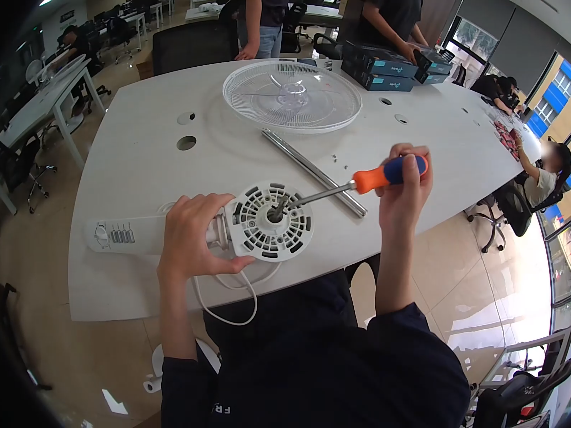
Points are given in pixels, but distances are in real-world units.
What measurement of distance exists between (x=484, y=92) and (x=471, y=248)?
1620 mm

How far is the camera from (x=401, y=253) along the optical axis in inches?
11.56

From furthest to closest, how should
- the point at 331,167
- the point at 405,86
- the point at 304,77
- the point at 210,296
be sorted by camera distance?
the point at 405,86, the point at 304,77, the point at 331,167, the point at 210,296

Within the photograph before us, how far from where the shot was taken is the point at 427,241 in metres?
1.276

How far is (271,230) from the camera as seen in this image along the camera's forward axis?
0.302 m

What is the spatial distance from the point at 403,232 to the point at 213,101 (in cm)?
68.8

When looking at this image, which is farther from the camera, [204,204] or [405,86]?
[405,86]

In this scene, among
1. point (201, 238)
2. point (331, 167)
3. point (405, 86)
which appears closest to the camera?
point (201, 238)

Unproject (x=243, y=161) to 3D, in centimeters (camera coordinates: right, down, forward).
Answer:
(-10.9, -12.9, 53.8)

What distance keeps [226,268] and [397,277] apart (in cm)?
26.6

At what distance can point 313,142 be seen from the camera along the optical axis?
59.3 cm

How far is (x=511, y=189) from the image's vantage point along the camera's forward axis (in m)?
0.940

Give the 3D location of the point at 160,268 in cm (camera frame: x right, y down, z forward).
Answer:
(-18.6, 8.3, 28.0)

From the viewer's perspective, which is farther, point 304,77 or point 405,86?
point 405,86

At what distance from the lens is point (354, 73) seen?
2.717 ft

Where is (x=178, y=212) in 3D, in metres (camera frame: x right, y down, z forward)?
(-0.147, -0.001, 0.276)

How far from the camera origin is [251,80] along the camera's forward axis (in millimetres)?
680

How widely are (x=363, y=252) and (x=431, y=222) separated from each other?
0.278 metres

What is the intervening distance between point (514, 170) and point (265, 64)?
1436 mm

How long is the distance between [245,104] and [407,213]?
579mm

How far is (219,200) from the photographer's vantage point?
286 millimetres

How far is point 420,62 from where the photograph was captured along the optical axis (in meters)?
0.788
